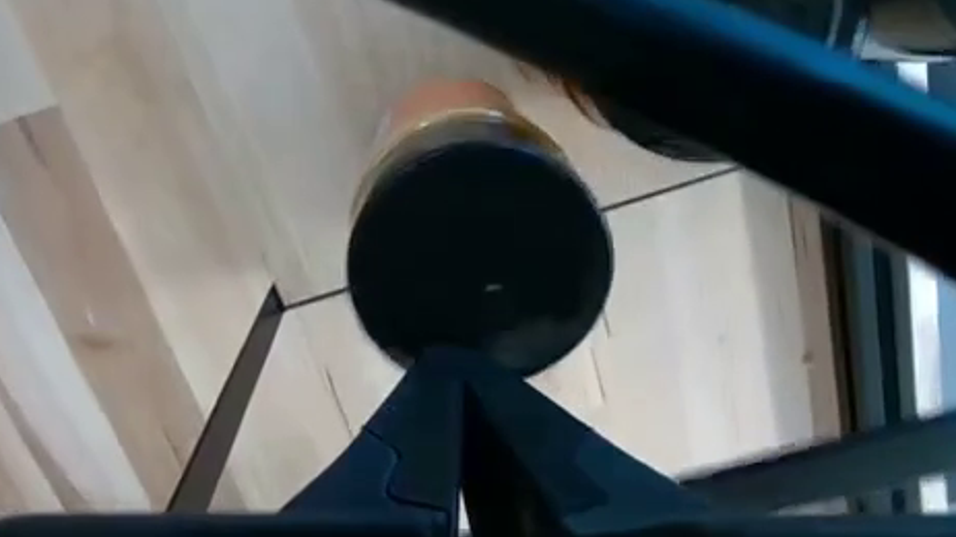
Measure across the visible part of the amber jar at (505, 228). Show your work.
True span: about 4.1 cm
Opposite edges: (351, 218), (609, 235)
Apparent span = sqrt((609 - 351)^2 + (235 - 218)^2) = 259 px
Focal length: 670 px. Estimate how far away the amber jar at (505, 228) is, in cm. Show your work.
Distance = focal length * true span / apparent span = 670 * 4.1 / 259 = 10.6 cm
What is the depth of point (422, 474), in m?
0.065
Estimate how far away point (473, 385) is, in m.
0.089
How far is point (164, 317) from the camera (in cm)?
28.7
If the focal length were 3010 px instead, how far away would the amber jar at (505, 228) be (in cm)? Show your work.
Distance = focal length * true span / apparent span = 3010 * 4.1 / 259 = 47.6 cm
